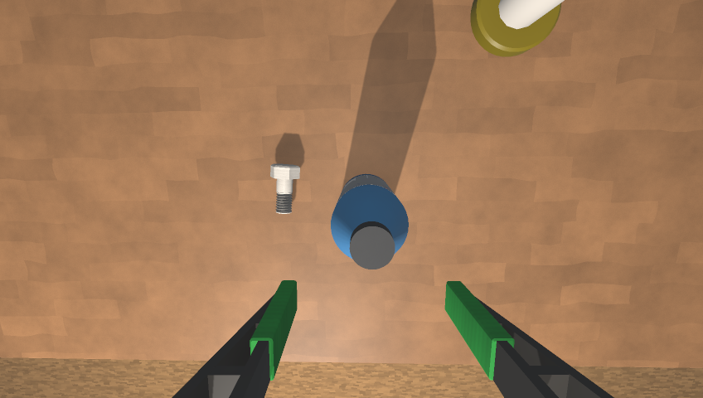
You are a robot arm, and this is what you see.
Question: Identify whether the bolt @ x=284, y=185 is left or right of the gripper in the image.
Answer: Left, judging by the image.

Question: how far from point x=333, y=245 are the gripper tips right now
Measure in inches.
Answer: 10.5 inches, roughly.

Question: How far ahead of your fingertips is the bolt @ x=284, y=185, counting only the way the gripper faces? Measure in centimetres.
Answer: About 23.2 centimetres along the axis.

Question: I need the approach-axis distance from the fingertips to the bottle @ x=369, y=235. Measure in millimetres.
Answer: 72 millimetres forward.

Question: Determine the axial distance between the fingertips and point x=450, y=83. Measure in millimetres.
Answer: Around 245 millimetres to go.

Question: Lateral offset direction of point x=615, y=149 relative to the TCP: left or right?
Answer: Confirmed: right.

